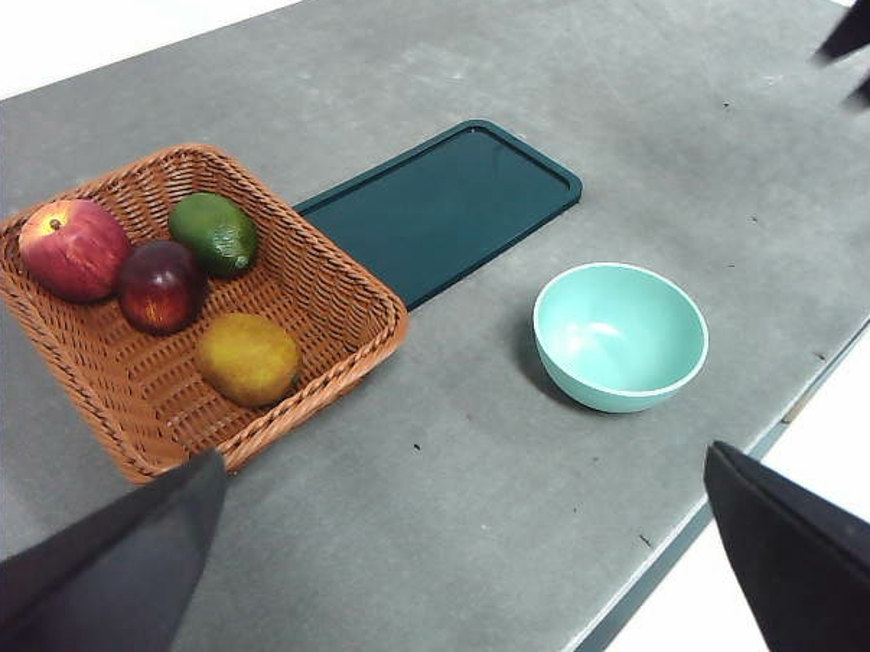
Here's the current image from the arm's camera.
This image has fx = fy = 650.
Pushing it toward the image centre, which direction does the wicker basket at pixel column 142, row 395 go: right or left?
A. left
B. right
B. right

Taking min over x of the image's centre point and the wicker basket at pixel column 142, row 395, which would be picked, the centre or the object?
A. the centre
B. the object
B. the object

